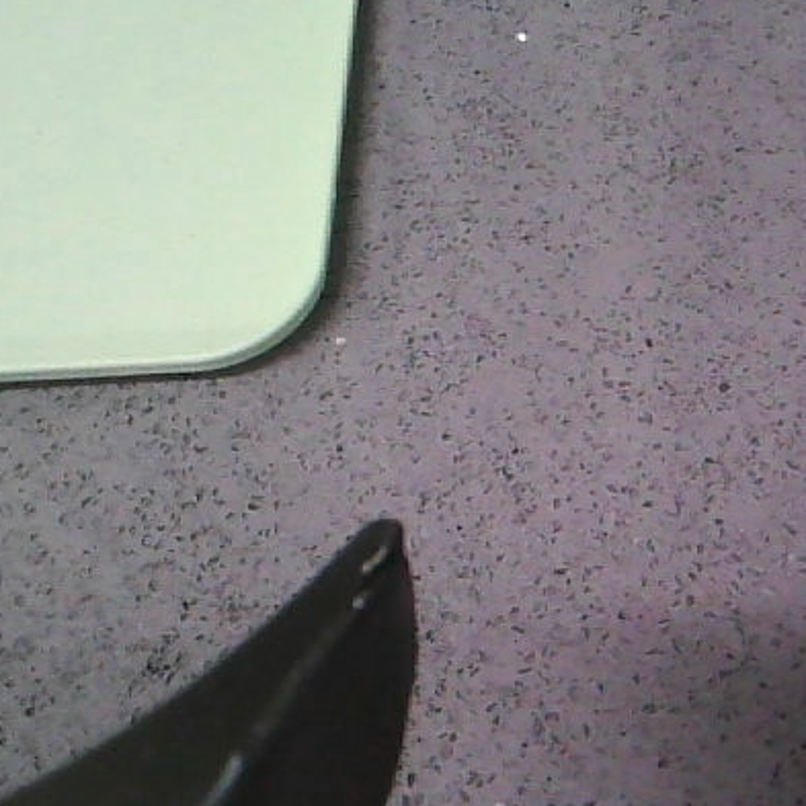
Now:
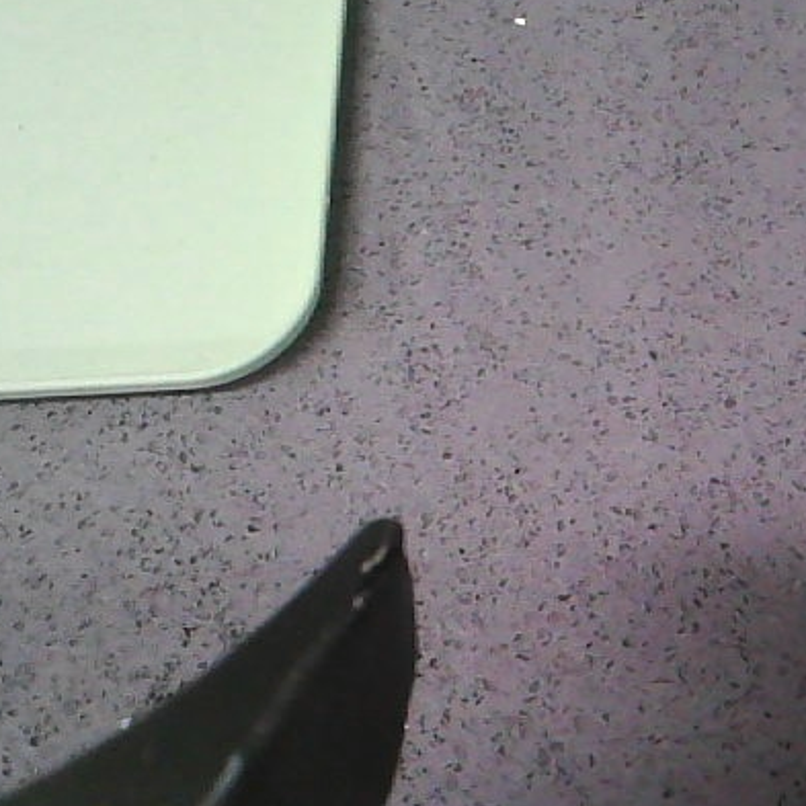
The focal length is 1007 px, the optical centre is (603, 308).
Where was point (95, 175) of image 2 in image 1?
[109, 176]
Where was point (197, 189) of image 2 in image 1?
[208, 189]
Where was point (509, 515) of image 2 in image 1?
[506, 494]
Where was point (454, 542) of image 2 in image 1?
[452, 519]
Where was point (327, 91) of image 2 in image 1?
[334, 99]
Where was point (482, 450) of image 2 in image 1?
[481, 431]
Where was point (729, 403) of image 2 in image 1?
[722, 387]
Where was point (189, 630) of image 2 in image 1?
[188, 604]
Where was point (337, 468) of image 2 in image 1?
[337, 449]
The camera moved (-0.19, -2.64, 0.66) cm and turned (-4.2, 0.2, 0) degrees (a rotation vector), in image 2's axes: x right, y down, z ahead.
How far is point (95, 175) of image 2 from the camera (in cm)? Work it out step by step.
Same point in image 1: (109, 176)
Lens distortion: small
Corrected for the turn = (109, 176) rotated by (4.2, -0.2, 0) degrees = (98, 100)
Shift in y = 100 - 175 = -75 px
Pixels from centre = 100 - 308 = -208 px
Depth = (focal length * move down - pixels from centre * move ahead) / shift = (1007 * (-2.64) - (-208) * 0.66) / (-75) = (-2658.48 - (-137.28)) / (-75) = -2521.2 / (-75) = 33.6 cm
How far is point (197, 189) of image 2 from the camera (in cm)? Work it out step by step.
Same point in image 1: (208, 189)
Lens distortion: small
Corrected for the turn = (208, 189) rotated by (4.2, -0.2, 0) degrees = (199, 113)
Shift in y = 113 - 189 = -76 px
Pixels from centre = 113 - 308 = -195 px
Depth = (focal length * move down - pixels from centre * move ahead) / shift = (1007 * (-2.64) - (-195) * 0.66) / (-76) = (-2658.48 - (-128.7)) / (-76) = -2529.78 / (-76) = 33.3 cm
